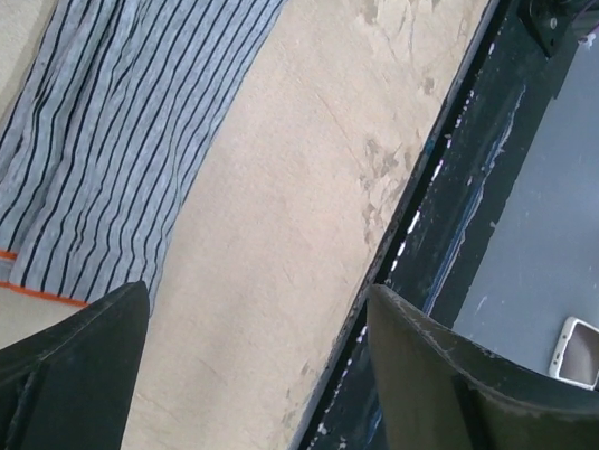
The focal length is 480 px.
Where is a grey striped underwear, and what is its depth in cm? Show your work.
Pixel: (58, 233)
Opposite edges: (35, 61), (209, 143)
Span in the image = √((209 − 35)² + (143 − 61)²) = 192 px
Physical span ≈ 8.6 cm
Distance from the camera = focal length × physical span ÷ span in the image = 480 × 8.6 ÷ 192 = 21.5 cm
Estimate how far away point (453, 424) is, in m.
0.076
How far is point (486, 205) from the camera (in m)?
0.423
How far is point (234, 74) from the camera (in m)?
0.251
